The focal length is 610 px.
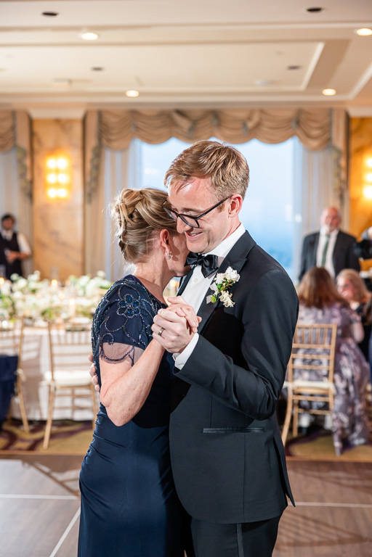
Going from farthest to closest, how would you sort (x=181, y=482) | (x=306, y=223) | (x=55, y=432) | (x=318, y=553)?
(x=306, y=223) → (x=55, y=432) → (x=318, y=553) → (x=181, y=482)

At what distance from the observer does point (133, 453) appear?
1755mm

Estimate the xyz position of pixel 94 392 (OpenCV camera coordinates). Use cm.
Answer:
(-77, 95, 513)

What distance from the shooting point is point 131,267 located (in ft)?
6.46

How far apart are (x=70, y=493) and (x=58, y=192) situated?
21.4 feet

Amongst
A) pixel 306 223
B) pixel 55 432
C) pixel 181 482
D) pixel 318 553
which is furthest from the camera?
pixel 306 223

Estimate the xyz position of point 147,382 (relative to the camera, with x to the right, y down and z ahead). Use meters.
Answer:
(-0.10, 0.27, 1.59)

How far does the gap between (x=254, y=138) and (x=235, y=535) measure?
841 centimetres

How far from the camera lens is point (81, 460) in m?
4.46

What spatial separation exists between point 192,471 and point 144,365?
0.30 m

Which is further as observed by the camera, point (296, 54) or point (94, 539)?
point (296, 54)

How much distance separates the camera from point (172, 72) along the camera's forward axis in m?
7.75

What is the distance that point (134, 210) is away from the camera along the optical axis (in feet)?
5.98

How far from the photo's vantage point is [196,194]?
5.18ft

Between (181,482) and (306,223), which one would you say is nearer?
(181,482)

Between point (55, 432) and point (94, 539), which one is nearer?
point (94, 539)

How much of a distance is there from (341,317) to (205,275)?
3731mm

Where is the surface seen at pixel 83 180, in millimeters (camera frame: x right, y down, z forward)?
(-1626, -1546, 9680)

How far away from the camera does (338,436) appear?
4844 millimetres

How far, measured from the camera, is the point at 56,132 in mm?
9641

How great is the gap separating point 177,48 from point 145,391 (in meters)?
5.76

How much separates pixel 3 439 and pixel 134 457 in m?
3.63

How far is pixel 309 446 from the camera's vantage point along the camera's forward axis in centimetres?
496
